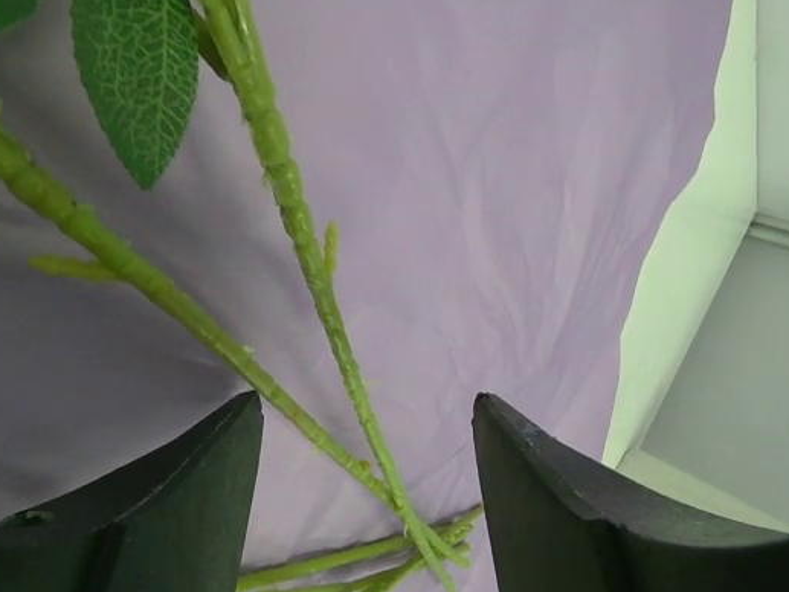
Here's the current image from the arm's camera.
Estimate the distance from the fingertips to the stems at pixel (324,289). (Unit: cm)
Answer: 3 cm.
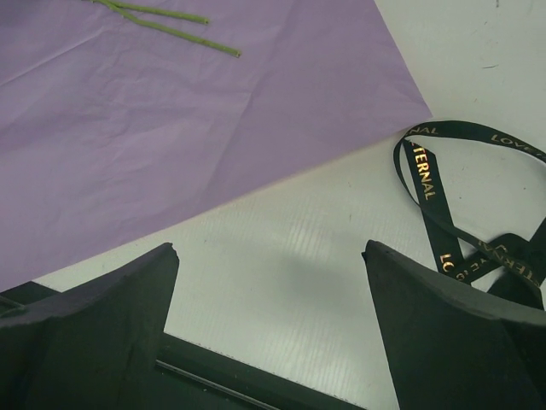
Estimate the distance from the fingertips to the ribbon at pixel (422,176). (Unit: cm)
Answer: 23 cm.
